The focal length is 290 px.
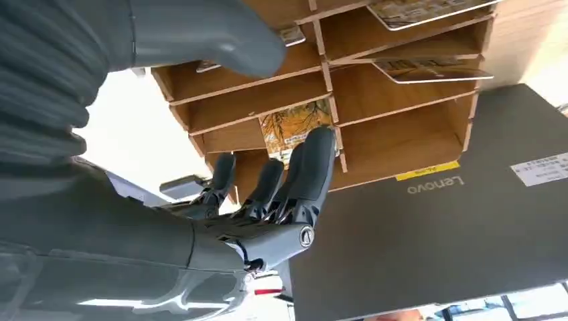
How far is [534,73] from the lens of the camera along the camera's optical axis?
39.3cm

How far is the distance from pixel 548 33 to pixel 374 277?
335 millimetres

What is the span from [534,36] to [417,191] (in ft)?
0.718

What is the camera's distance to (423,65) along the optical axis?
0.175 meters

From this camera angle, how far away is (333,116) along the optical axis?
20.8cm

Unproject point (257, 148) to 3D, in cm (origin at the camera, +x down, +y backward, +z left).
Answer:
(-1.2, -23.0, 2.1)

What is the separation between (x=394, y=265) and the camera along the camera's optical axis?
0.929ft

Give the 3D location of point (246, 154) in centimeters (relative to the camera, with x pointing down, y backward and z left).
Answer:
(-0.8, -27.6, 3.6)

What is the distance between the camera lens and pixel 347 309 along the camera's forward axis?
26.8cm

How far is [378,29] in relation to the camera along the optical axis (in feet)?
0.585

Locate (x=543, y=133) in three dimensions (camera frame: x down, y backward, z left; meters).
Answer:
(-0.034, -0.337, -0.304)

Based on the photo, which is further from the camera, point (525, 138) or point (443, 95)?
point (525, 138)

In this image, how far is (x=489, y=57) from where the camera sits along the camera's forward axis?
34.6 centimetres

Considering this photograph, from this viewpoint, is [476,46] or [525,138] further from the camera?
[525,138]

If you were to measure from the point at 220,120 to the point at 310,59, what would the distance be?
0.244 feet

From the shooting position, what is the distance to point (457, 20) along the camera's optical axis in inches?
6.62

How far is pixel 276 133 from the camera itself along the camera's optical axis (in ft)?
0.745

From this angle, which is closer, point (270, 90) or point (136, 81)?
point (270, 90)

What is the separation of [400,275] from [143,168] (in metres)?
0.370

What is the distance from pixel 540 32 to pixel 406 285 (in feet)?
1.034

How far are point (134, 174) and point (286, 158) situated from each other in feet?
1.023
